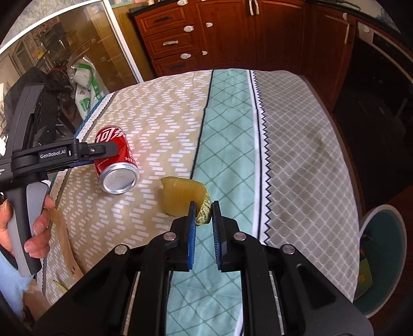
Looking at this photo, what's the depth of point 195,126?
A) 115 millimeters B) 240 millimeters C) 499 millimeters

B

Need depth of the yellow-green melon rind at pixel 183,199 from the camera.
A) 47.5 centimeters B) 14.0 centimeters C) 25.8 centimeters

B

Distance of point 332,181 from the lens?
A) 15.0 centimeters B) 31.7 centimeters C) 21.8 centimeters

A

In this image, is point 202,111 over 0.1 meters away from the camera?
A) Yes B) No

A

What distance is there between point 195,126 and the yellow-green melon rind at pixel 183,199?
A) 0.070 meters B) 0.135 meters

B

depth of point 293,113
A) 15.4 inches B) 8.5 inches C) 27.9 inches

B

